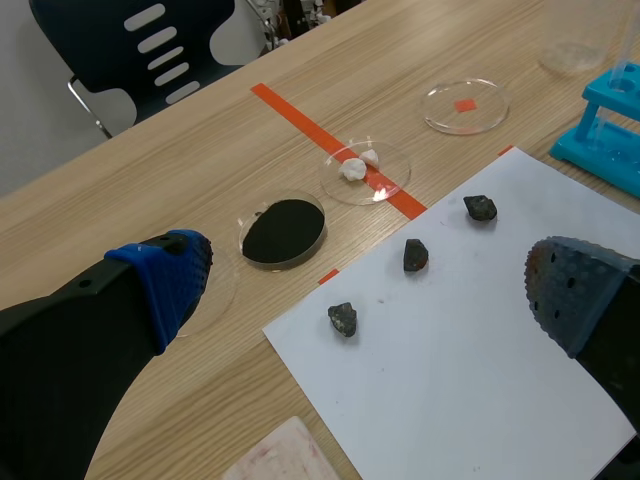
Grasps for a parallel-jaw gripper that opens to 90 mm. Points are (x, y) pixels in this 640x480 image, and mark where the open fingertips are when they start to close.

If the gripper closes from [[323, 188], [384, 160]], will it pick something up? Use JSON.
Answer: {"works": false, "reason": "blocked"}

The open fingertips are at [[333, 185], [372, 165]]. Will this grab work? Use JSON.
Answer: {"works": false, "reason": "blocked"}

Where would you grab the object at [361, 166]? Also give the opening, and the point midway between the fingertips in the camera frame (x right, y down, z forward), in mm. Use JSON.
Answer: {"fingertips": [[335, 175], [372, 173]], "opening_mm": 38, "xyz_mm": [31, -74, 398]}

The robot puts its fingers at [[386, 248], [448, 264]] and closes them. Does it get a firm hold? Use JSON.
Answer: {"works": true}

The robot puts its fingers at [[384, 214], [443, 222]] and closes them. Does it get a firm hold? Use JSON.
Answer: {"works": false, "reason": "misses"}

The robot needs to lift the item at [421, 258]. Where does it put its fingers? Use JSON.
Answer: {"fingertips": [[391, 258], [441, 258]]}

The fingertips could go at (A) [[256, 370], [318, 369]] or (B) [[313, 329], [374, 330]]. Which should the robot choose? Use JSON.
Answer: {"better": "B", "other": "misses"}

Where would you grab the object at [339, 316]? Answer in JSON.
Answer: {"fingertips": [[319, 333], [371, 315]]}

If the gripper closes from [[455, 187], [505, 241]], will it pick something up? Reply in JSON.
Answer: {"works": true}

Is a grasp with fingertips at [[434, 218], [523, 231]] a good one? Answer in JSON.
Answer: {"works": false, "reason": "slips"}

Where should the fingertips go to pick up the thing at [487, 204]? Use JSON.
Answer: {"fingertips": [[449, 208], [509, 217]]}

